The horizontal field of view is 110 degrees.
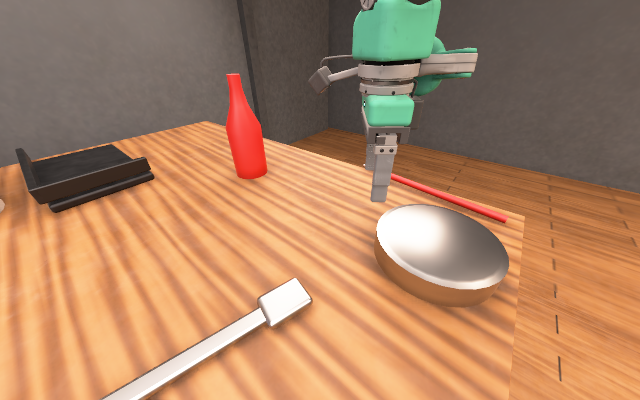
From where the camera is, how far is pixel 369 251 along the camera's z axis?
0.538m

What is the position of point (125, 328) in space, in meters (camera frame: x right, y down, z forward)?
(-0.340, 0.225, 0.396)

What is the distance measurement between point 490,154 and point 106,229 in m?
3.665

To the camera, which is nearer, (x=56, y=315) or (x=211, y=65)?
(x=56, y=315)

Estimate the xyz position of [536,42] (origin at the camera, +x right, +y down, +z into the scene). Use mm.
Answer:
(2167, -1577, 2263)

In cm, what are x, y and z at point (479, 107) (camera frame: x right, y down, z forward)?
(195.5, -113.4, 277.2)

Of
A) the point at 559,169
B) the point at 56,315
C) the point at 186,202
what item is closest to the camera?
the point at 56,315

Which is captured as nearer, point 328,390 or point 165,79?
point 328,390

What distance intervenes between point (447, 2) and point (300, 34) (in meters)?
1.770

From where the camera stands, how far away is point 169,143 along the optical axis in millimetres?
1187

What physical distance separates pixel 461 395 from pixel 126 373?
1.602 feet

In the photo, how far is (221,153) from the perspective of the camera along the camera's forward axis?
1062 millimetres

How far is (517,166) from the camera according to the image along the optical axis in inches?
109.96

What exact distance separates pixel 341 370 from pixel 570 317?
167.7cm

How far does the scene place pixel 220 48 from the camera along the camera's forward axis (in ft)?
7.682

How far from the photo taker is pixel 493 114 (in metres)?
2.718

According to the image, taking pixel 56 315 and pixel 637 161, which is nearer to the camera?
pixel 56 315

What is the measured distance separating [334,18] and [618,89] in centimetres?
331.4

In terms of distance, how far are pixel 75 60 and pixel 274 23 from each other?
6.461 feet

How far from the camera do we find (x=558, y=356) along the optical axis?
1094 millimetres

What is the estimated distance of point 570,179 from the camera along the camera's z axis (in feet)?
8.310

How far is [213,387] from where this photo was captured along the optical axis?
12.78 inches

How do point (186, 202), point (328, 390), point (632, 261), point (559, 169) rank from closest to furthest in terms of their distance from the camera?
1. point (328, 390)
2. point (186, 202)
3. point (632, 261)
4. point (559, 169)
